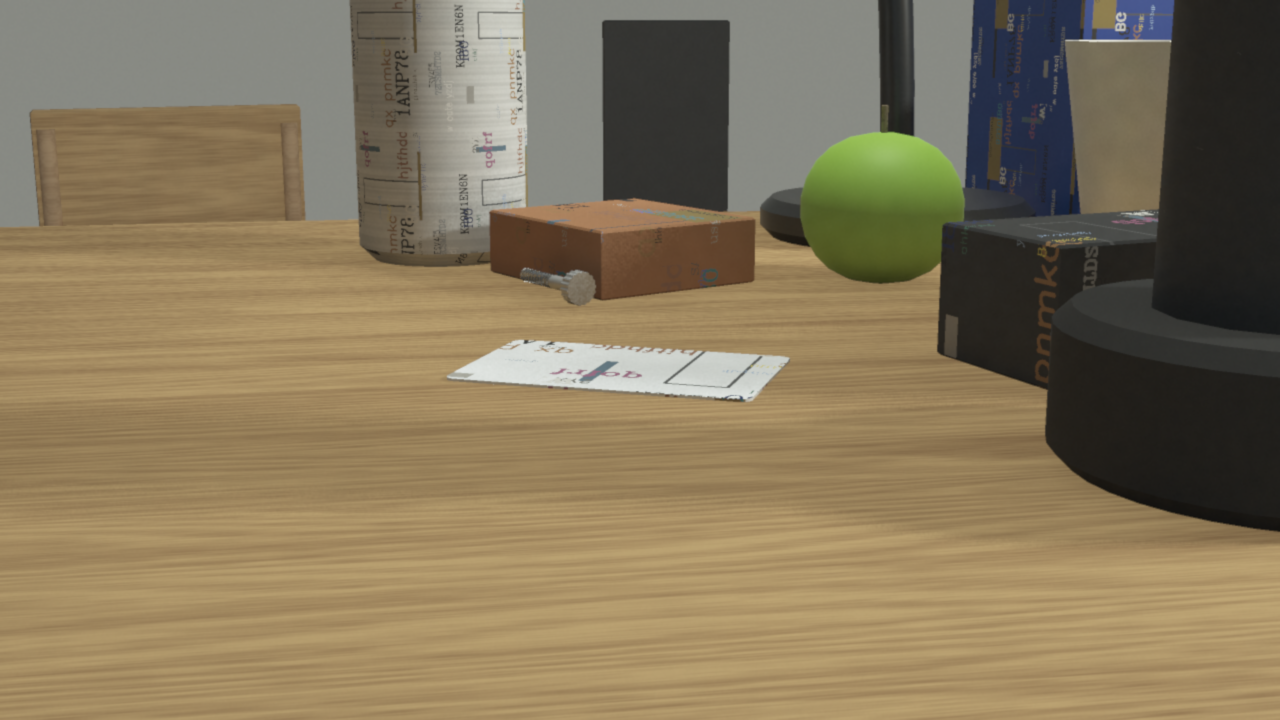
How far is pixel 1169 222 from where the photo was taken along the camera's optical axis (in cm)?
31.6

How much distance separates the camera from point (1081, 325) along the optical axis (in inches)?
12.43

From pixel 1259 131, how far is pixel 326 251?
1.442ft

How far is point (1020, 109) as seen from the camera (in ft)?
2.392

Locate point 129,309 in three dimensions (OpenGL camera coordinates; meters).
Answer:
(-0.175, 0.017, -0.516)

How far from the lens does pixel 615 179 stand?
3.601 meters

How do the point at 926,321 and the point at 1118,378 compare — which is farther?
the point at 926,321

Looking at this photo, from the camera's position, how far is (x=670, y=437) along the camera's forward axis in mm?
354

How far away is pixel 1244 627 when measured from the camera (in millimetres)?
242

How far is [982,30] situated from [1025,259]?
0.388 m

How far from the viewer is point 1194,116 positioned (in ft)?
0.996

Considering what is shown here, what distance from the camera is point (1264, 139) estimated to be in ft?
0.957

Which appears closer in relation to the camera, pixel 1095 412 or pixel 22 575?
pixel 22 575

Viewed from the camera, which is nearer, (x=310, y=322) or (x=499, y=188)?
(x=310, y=322)

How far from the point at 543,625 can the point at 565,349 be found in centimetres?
21.0

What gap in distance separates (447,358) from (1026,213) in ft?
1.067

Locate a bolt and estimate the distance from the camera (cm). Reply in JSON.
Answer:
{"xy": [570, 286], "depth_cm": 51.8}

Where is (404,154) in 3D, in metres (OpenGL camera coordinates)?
(-0.093, 0.081, -0.593)
